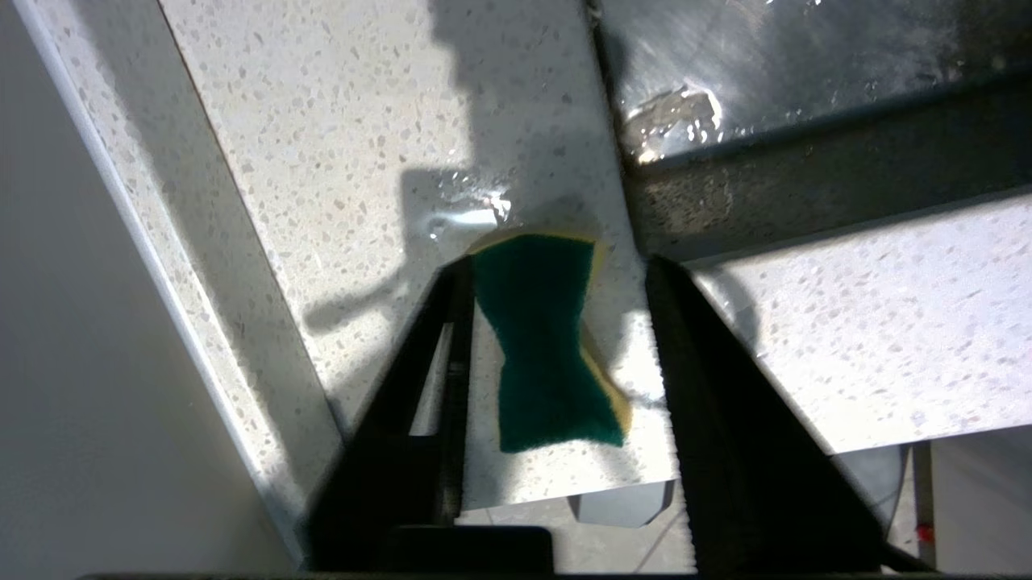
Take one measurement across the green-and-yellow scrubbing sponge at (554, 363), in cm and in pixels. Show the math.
Physical span ≈ 8.7 cm
Opposite edges: (533, 233), (567, 440)
Apparent span = sqrt((567 - 533)^2 + (440 - 233)^2) = 210 px
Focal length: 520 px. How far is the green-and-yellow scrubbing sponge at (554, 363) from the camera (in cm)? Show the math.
Depth = focal length * physical span / apparent span = 520 * 8.7 / 210 = 21.5 cm
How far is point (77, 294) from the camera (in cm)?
16.1
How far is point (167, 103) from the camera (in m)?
0.193
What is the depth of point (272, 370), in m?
0.218
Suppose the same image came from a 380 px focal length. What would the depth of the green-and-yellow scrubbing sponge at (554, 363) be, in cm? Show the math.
Depth = focal length * physical span / apparent span = 380 * 8.7 / 210 = 15.7 cm
